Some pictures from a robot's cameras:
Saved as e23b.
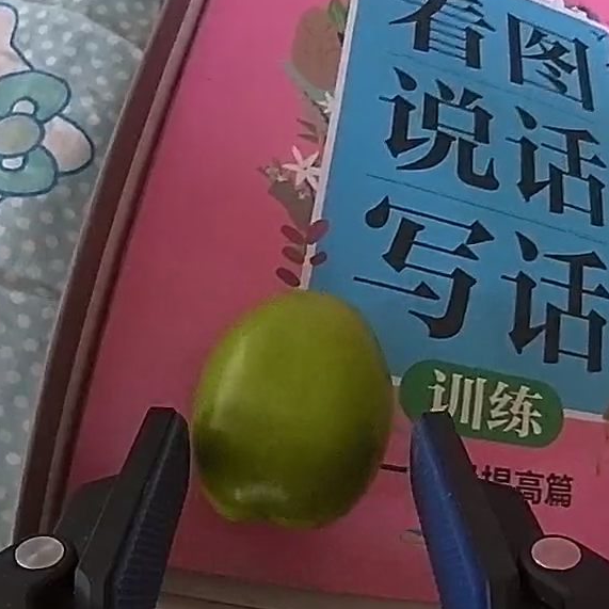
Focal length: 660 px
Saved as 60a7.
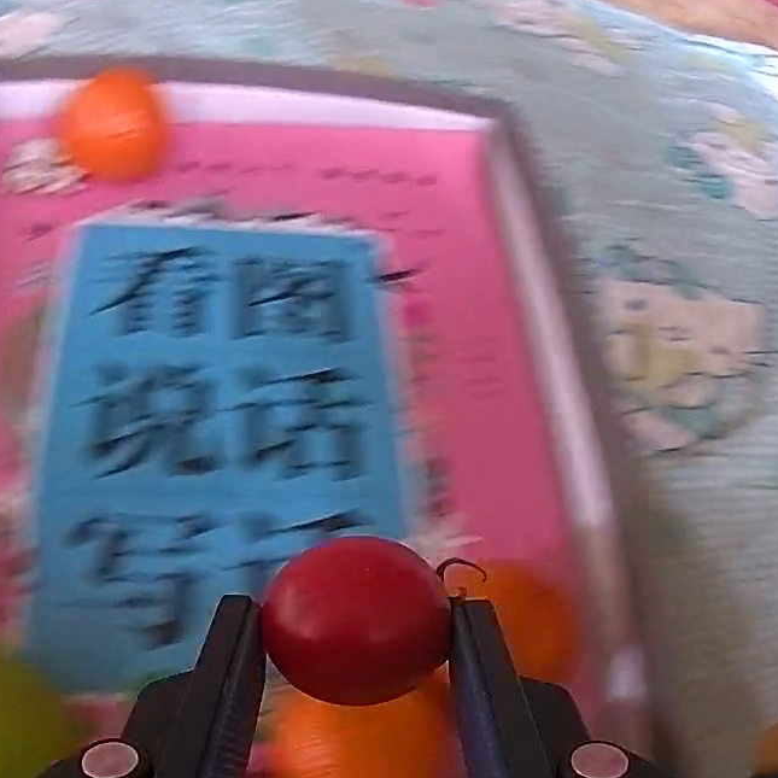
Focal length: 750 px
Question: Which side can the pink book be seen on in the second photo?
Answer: Left.

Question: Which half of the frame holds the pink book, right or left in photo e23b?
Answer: Right.

